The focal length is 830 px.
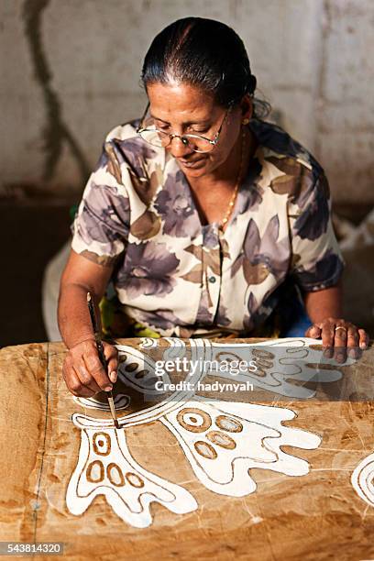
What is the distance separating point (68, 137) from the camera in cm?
386

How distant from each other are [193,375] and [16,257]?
2298 mm

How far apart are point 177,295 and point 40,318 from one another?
1546 mm

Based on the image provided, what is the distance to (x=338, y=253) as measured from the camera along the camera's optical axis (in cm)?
200

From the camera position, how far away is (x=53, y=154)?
3.89 m

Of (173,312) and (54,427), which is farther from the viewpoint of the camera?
(173,312)

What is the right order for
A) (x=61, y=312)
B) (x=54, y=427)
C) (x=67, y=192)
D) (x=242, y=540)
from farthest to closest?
1. (x=67, y=192)
2. (x=61, y=312)
3. (x=54, y=427)
4. (x=242, y=540)

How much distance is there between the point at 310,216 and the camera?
6.26 feet

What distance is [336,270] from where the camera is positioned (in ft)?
6.56

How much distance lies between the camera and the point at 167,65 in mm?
1626

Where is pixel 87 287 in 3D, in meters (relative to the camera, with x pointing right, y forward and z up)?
(-0.22, 1.86, -0.02)

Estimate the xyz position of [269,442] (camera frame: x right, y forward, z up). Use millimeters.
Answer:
(139, 1416, -275)

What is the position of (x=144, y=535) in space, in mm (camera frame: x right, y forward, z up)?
(-61, 1200, -368)

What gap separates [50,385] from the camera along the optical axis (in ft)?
5.05

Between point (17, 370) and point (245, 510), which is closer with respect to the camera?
point (245, 510)

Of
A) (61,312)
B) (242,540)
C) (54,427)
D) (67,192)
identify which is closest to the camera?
(242,540)

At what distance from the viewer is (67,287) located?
6.06 ft

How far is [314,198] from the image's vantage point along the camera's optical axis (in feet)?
6.25

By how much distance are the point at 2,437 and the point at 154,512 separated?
1.01 ft

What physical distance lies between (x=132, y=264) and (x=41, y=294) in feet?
5.53

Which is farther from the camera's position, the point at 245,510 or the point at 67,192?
the point at 67,192

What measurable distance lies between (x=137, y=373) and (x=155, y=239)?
16.5 inches

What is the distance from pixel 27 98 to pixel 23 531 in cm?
285
